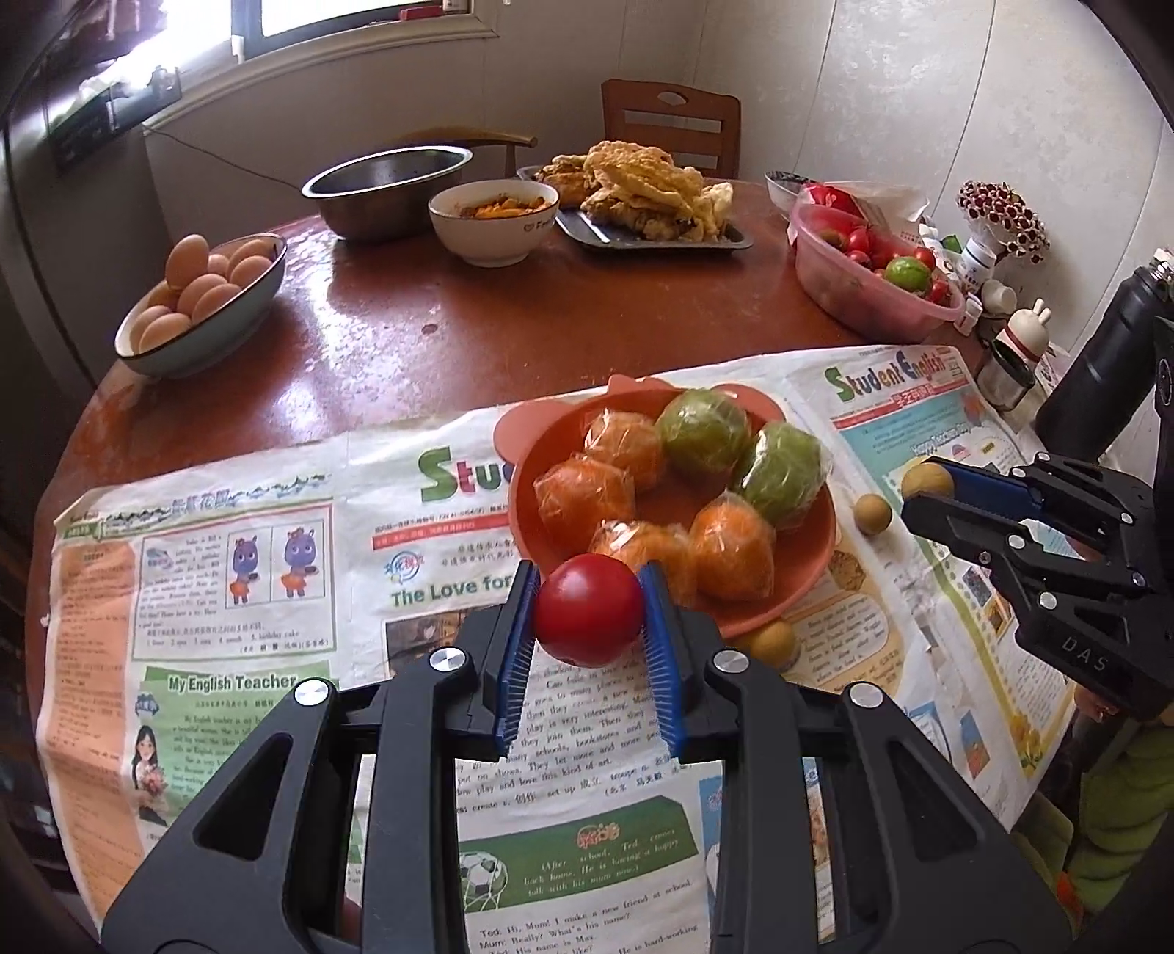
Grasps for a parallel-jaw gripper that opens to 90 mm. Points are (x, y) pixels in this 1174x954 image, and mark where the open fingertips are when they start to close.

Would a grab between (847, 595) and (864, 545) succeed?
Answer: No

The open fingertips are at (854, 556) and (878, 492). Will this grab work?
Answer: Yes

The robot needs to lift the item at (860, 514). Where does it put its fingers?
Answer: [[825, 482], [907, 557]]

